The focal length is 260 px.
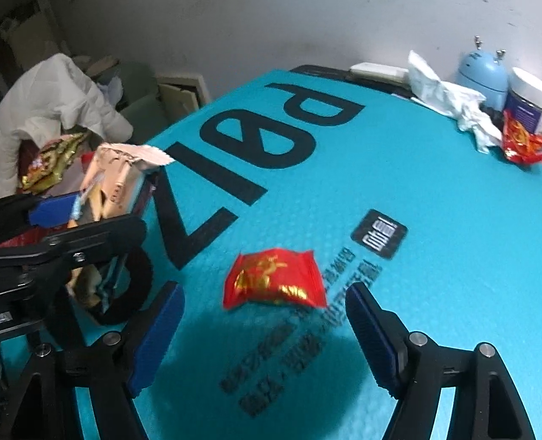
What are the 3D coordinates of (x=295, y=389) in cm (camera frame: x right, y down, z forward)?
(1.5, 10.5, 13.7)

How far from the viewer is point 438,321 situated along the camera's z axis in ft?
0.470

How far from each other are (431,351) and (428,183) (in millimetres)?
198

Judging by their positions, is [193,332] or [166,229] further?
[166,229]

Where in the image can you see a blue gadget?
(483, 71)

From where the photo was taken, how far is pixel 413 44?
0.311 meters

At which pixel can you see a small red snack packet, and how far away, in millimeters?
(275, 279), 156 millimeters

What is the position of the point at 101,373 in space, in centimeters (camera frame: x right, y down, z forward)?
(-4.8, 4.4, 5.4)

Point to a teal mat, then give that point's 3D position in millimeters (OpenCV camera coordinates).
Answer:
(461, 222), at (167, 3, 185)

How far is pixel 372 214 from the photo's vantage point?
20.9cm

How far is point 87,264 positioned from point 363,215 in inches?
7.76

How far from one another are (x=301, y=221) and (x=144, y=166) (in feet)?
0.453

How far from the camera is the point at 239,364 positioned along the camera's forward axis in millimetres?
152

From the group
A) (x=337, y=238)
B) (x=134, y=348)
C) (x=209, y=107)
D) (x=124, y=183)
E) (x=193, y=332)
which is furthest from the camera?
(x=209, y=107)

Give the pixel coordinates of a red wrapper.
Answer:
[523, 141]

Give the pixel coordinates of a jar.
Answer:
[527,95]

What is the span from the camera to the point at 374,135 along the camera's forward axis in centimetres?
27.3

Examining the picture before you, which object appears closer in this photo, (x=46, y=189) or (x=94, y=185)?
(x=94, y=185)

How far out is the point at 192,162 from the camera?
11.53 inches

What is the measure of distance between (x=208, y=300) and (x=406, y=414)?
16.1cm

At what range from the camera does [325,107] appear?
1.064ft

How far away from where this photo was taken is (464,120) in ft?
0.788
